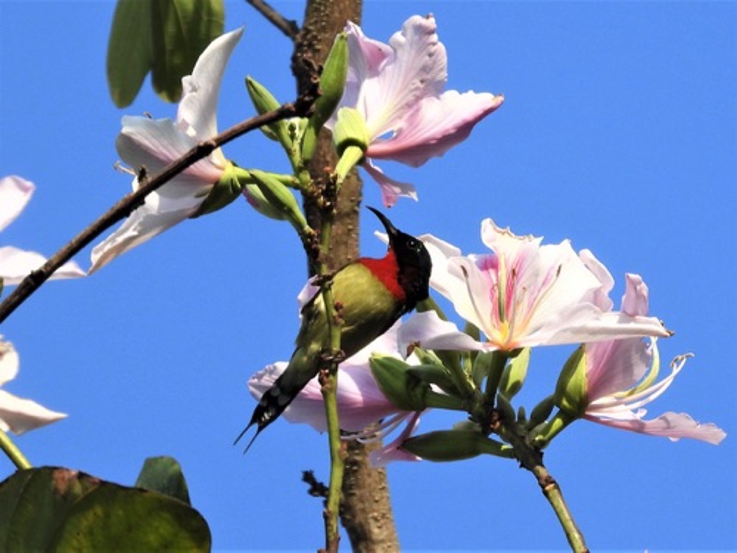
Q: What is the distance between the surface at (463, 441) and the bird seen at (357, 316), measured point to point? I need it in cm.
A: Estimated: 7.9 cm.
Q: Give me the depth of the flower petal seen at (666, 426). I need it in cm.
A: I'd estimate 72.6 cm.
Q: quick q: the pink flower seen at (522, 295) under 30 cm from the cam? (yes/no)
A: no
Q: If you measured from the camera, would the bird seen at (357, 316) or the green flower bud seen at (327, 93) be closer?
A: Pretty sure it's the green flower bud.
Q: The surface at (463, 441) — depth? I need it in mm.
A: It's roughly 704 mm from the lens.
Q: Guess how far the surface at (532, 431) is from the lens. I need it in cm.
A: 70.4 cm.
